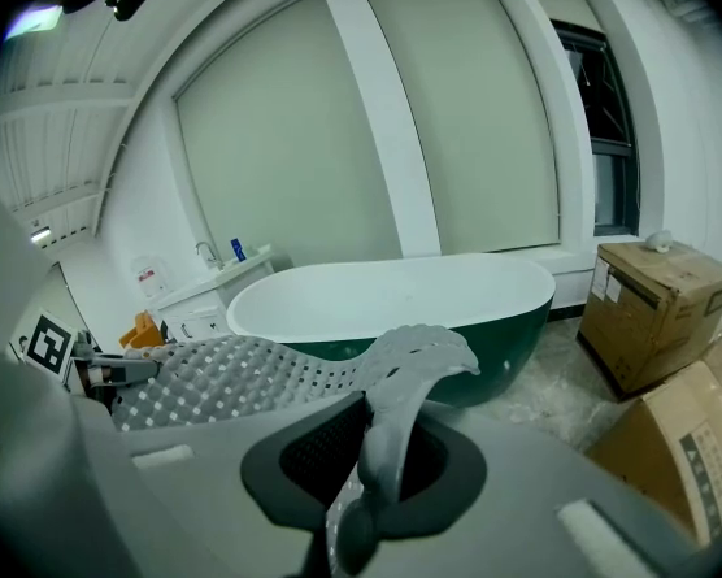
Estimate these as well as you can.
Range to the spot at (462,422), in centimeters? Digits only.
6.3
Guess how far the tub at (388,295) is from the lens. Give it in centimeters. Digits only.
96.3
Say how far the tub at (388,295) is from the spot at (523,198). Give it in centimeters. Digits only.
88.4
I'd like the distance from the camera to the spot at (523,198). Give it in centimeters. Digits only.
77.5
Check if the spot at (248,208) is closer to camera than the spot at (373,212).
No.
